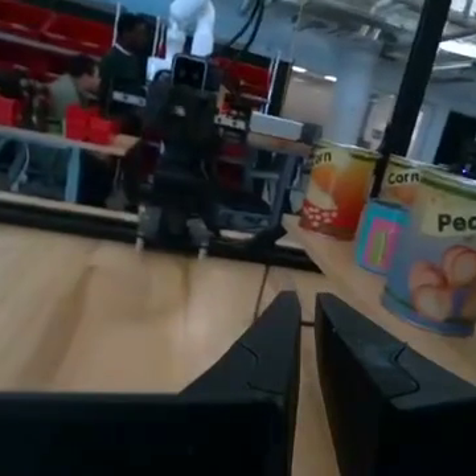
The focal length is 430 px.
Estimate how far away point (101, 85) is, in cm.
326.0
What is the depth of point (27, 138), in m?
2.282
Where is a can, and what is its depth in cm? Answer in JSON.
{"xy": [464, 212], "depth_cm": 26.1}
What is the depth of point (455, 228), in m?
0.264
